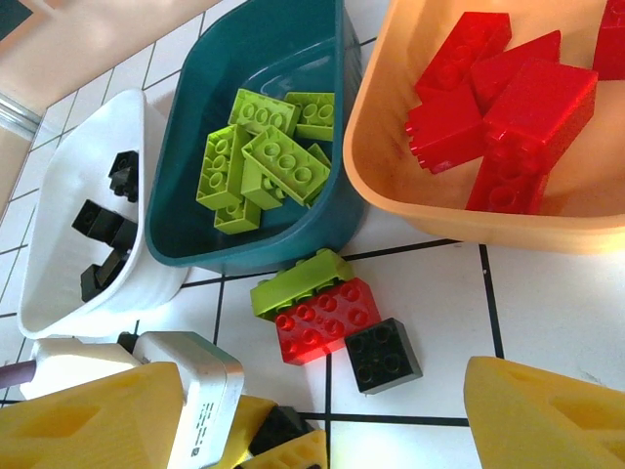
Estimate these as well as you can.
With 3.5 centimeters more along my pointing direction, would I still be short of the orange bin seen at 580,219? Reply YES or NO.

YES

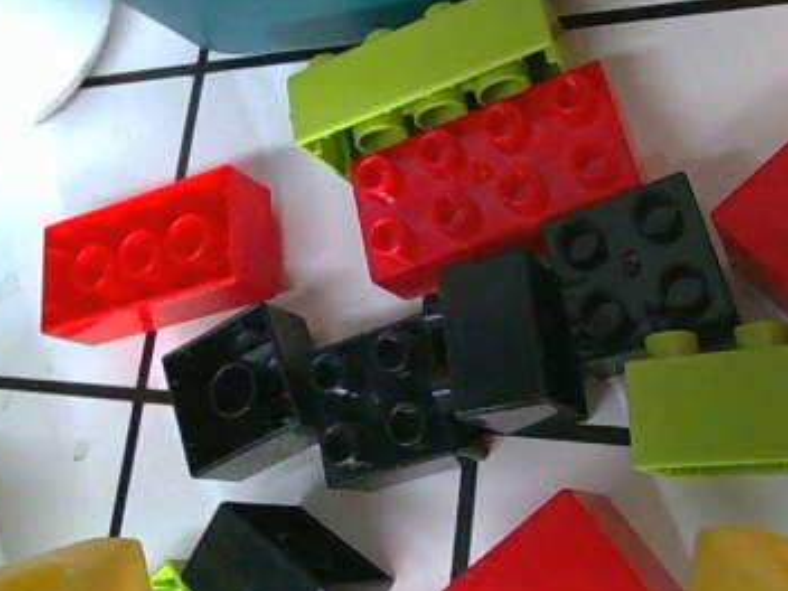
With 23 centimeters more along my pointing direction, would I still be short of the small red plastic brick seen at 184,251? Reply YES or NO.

NO

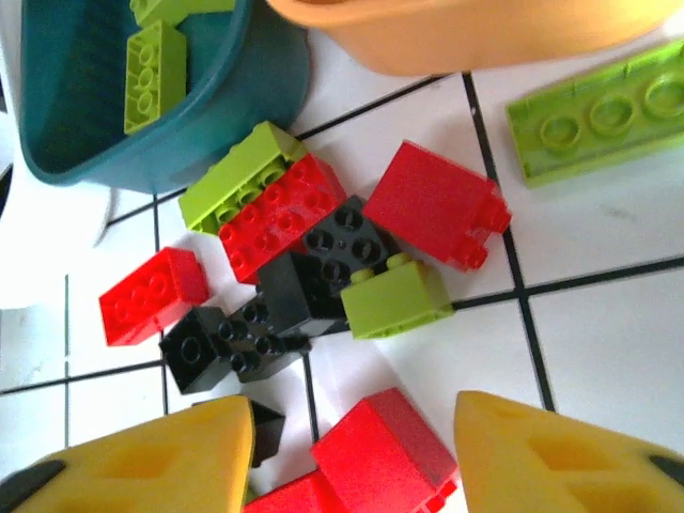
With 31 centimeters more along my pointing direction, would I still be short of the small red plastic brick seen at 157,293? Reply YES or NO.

NO

